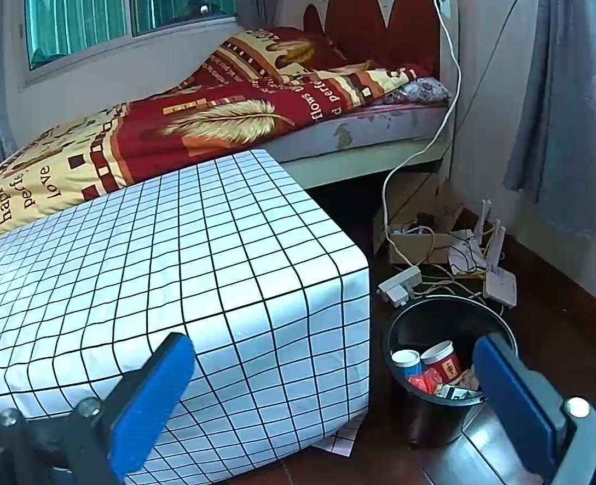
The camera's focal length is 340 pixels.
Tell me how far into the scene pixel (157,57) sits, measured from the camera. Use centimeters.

I'd say 182.0 cm.

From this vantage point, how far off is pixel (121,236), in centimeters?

Maybe 53.1 cm.

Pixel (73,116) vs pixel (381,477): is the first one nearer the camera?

no

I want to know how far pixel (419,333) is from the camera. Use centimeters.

It's roughly 61.9 cm from the lens.

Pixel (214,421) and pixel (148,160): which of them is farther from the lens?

Pixel (148,160) is the farther one.

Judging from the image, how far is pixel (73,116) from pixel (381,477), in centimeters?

Approximately 244.2 cm.

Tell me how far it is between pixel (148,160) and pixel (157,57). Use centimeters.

roughly 156.5 cm

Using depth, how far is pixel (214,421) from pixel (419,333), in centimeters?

Roughly 42.1 cm in a straight line.

